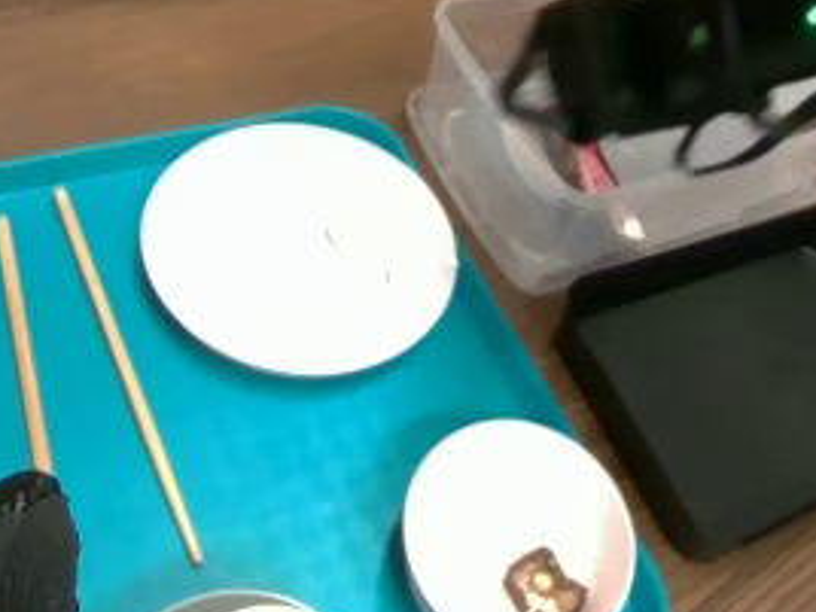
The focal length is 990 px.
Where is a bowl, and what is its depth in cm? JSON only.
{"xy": [510, 494], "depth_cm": 52.8}
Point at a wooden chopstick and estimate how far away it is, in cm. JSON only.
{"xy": [65, 202], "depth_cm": 58.0}
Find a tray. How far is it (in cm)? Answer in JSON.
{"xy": [293, 452], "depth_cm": 52.8}
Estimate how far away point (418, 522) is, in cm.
49.5
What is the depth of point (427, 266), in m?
0.624
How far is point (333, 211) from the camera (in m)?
0.636
